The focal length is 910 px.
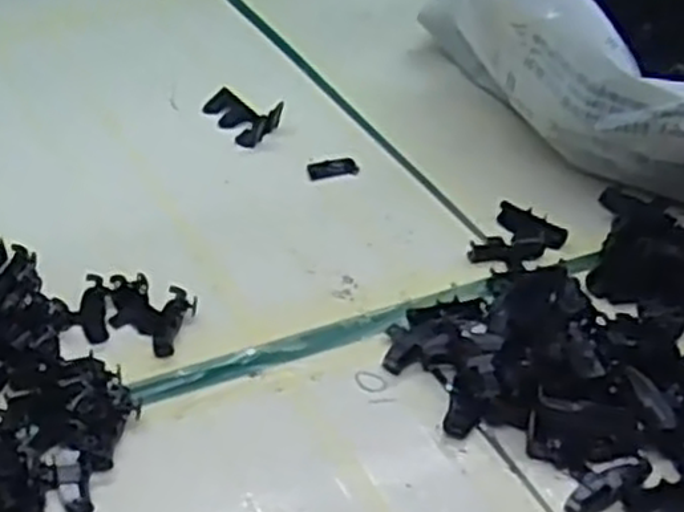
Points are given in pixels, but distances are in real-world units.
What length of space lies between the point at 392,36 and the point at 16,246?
486mm

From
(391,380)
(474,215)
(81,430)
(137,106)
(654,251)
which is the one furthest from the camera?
(137,106)

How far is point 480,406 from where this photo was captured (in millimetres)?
433

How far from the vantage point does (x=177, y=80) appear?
67.2cm

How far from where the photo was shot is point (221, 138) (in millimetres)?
623

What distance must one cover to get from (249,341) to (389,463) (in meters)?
0.103

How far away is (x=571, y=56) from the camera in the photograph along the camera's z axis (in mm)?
549

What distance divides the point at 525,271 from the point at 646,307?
2.49 inches

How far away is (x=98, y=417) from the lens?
1.317ft

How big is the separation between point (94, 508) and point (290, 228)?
22.0 centimetres

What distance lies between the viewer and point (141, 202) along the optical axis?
21.86 inches

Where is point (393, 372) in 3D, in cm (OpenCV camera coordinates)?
(2.4, 5.7, 46.1)

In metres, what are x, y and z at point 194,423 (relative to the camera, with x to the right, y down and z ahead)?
(-0.069, 0.078, 0.423)

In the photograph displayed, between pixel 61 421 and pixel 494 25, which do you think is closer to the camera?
pixel 61 421

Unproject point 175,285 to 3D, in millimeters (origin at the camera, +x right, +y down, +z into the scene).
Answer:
(-89, 16, 481)

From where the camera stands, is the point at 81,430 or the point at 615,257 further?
the point at 615,257

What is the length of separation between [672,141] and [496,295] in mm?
139

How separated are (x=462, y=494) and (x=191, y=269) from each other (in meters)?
0.189

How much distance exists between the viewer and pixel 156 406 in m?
0.426

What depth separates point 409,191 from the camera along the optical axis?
59.3 centimetres

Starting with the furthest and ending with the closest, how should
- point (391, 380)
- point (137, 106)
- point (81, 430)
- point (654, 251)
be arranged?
1. point (137, 106)
2. point (654, 251)
3. point (391, 380)
4. point (81, 430)

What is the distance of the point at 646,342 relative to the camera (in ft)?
1.570

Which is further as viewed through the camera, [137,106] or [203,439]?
[137,106]
